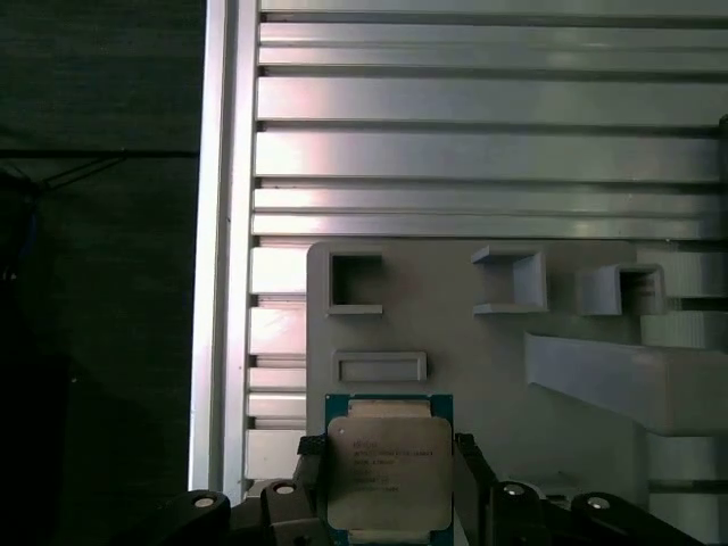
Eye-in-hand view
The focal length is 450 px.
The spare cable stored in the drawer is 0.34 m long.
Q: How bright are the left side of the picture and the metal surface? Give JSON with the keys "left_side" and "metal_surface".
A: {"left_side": "dark", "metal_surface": "bright with shiny reflections"}
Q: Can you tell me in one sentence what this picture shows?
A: A black gripper holds a computer processor over a grey fixture with raised holders, which sits on a grooved metal table.
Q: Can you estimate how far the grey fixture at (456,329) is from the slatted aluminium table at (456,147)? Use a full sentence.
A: Measured point to point, the slatted aluminium table at (456,147) and the grey fixture at (456,329) are 12.4 cm apart.
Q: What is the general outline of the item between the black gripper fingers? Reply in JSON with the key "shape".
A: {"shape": "roughly square"}
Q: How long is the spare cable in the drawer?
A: The spare cable is 0.34 m long.
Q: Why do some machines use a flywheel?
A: A flywheel stores rotational energy and helps keep a machine's speed steady.
